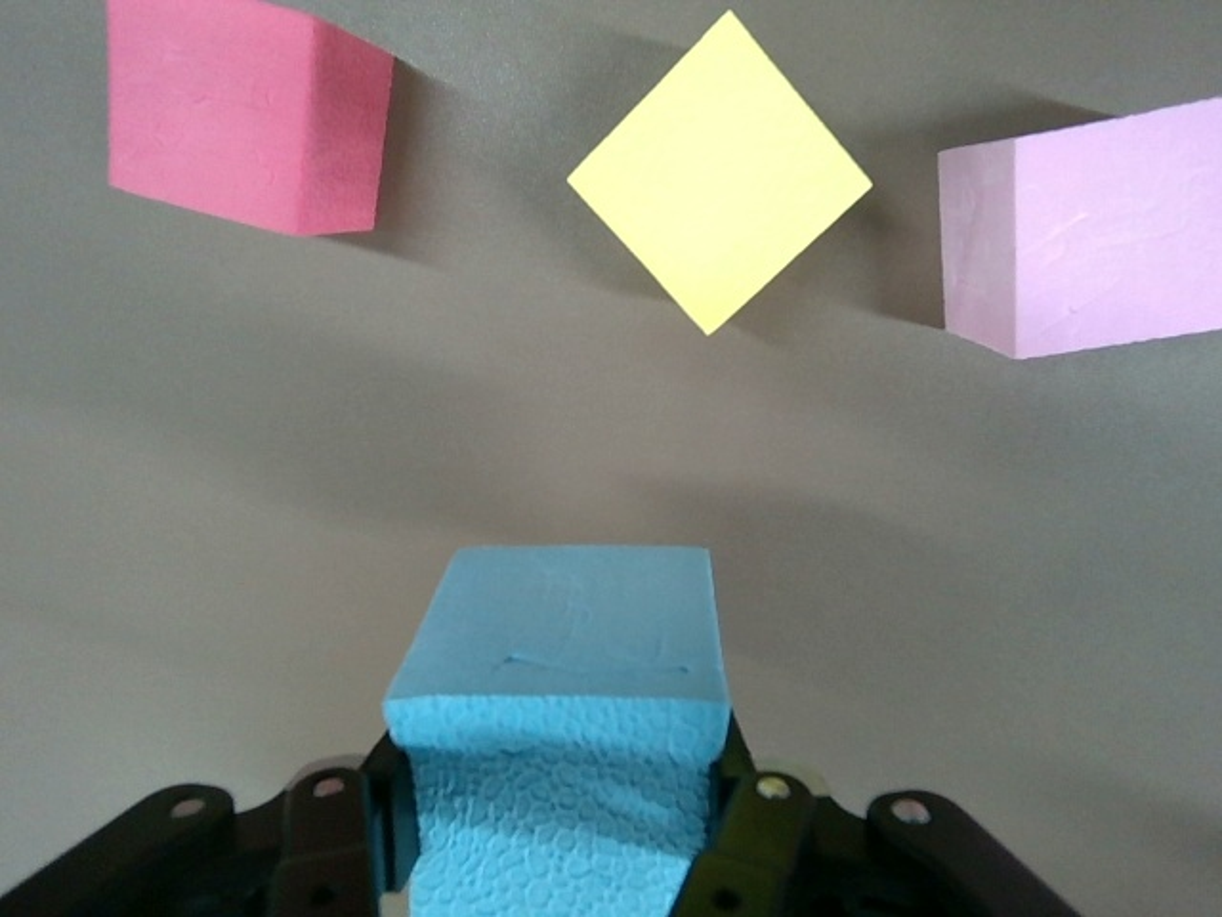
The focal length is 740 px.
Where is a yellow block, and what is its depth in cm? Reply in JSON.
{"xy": [718, 176], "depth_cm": 20.3}
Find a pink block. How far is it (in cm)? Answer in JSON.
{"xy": [1079, 230], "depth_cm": 20.5}
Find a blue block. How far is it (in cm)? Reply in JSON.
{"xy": [558, 705], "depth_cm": 12.2}
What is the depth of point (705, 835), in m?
0.128
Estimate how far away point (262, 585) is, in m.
0.330
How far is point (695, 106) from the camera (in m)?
0.198
